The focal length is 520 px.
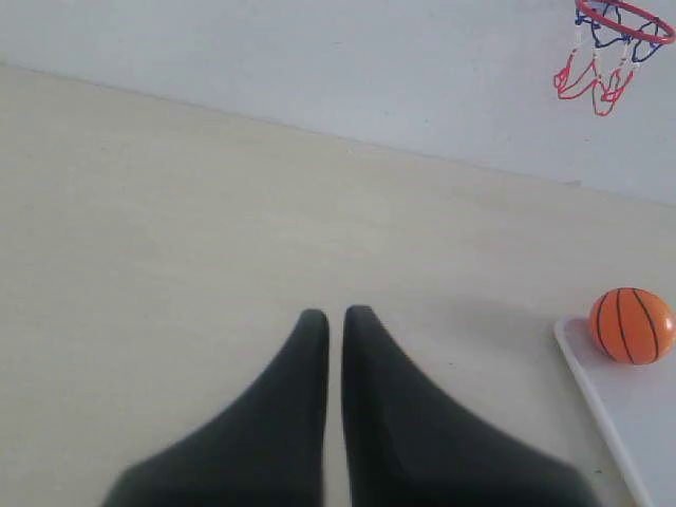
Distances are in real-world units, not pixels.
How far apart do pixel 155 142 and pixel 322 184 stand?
7.54 inches

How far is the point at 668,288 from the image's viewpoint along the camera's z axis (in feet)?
1.79

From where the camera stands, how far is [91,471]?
0.27m

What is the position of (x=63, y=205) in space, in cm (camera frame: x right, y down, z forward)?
(-23.2, -2.1, 44.8)

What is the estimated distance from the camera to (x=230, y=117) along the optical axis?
68.2cm

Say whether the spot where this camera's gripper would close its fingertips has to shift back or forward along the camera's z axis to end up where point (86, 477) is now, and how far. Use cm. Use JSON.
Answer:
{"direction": "forward", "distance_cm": 15.2}

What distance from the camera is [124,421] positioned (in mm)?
300

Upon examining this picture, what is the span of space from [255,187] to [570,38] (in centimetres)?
40.1

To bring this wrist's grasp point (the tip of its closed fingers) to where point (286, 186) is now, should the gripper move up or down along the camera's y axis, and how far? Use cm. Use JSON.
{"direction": "up", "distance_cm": 7.9}

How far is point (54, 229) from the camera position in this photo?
420mm

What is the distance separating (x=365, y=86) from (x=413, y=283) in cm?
30.5

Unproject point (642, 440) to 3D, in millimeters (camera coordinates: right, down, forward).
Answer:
(213, 146, 364)

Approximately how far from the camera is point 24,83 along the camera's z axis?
64.1 centimetres

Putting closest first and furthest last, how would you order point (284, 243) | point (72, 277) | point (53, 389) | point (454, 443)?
point (454, 443) → point (53, 389) → point (72, 277) → point (284, 243)

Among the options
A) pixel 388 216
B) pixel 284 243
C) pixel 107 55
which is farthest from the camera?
pixel 107 55

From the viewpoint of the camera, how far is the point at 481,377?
38.2 centimetres

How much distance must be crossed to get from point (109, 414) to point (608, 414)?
0.34 m

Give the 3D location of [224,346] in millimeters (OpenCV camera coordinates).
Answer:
(-77, 80, 358)

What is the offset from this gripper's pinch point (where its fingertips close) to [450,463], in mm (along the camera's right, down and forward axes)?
(11, -6, -61)

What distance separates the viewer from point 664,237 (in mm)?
657

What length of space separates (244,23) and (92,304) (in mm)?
399

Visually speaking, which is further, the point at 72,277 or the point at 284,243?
the point at 284,243

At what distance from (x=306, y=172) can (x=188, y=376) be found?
1.029ft

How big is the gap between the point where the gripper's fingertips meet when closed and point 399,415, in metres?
0.05

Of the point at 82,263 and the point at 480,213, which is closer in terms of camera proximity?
the point at 82,263

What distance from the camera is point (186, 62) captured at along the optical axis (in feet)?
2.15

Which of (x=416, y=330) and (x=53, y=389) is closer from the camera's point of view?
(x=53, y=389)
